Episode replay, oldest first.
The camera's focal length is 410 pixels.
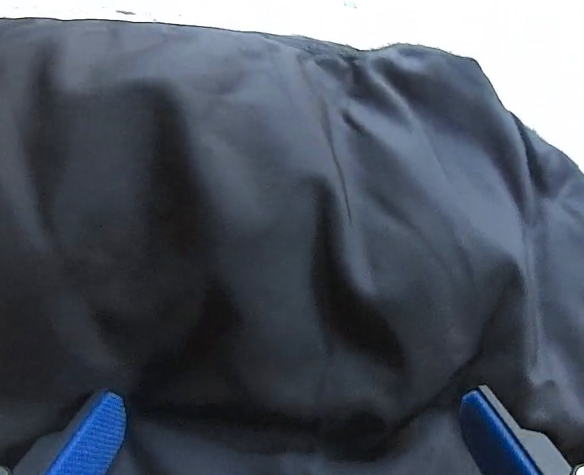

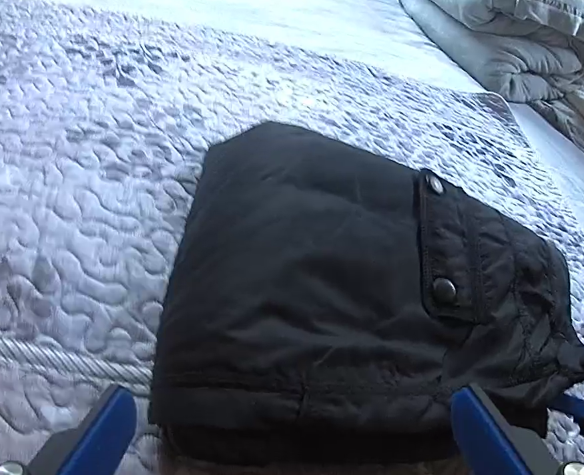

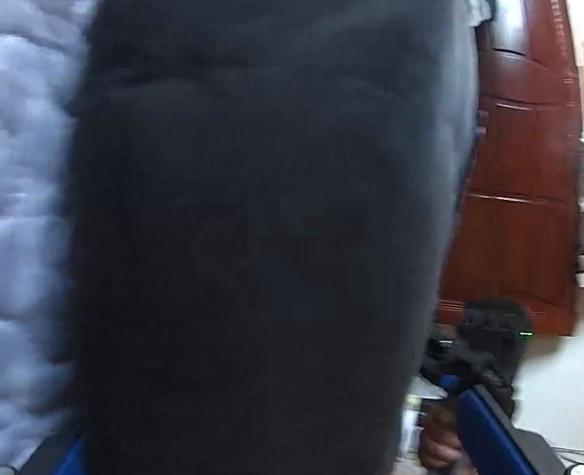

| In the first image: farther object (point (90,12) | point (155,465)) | point (90,12) |
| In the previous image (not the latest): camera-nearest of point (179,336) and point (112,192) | point (179,336) |
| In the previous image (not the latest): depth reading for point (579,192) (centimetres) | 77 |
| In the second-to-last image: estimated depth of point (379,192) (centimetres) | 30 |
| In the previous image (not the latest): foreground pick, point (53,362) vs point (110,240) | point (53,362) |
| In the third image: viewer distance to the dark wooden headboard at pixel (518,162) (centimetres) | 132 |
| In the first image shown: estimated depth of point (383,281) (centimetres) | 11 |
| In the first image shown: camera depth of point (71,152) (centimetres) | 10 |
